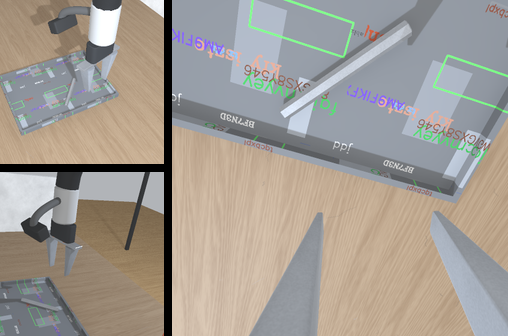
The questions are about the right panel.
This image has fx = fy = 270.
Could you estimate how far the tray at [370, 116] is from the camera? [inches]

Its depth is about 6.7 in.

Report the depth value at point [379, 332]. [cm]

The camera is 27.1 cm from point [379, 332].

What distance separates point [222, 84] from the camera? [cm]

Estimated at 16.2 cm.

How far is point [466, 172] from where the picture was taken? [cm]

17.6 cm from the camera.

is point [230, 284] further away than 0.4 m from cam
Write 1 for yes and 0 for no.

0

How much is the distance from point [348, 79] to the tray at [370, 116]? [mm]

Looks like 26 mm.

